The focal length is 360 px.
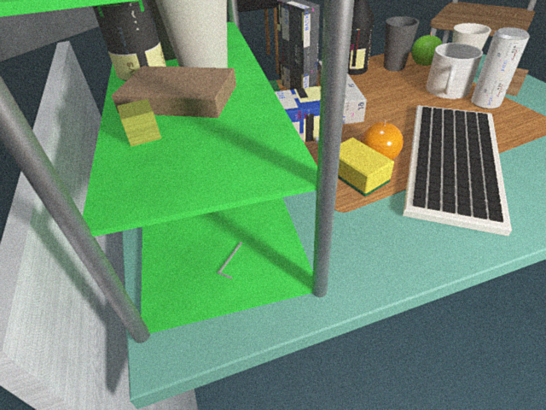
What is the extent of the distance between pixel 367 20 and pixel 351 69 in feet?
0.343

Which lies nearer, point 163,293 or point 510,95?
point 163,293

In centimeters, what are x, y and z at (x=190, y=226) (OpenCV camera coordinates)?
(-11.4, 3.0, 49.7)

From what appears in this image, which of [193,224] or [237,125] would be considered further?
[193,224]

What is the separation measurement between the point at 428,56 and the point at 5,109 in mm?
841

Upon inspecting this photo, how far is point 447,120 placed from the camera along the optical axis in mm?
640

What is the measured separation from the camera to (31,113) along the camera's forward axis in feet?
7.669

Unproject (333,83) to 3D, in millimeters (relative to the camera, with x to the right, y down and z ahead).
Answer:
(40, -80, 237)

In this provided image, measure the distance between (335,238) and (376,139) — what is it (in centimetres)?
17.8

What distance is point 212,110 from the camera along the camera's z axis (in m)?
0.390

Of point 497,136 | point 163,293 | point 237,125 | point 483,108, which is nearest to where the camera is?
point 237,125

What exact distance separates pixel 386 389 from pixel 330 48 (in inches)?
41.07

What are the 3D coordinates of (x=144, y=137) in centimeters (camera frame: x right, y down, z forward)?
(-13.0, -6.8, 36.4)

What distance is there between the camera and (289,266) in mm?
440

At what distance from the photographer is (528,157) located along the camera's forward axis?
0.583 metres

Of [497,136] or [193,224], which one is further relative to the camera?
[497,136]

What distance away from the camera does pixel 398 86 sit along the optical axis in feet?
2.562

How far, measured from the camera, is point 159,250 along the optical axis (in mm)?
468

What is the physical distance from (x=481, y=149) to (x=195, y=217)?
46.2cm

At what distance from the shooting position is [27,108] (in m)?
2.385

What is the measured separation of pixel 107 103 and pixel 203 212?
23.8 centimetres

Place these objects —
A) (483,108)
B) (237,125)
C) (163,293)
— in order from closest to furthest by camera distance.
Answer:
1. (237,125)
2. (163,293)
3. (483,108)

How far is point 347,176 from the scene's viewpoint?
542mm
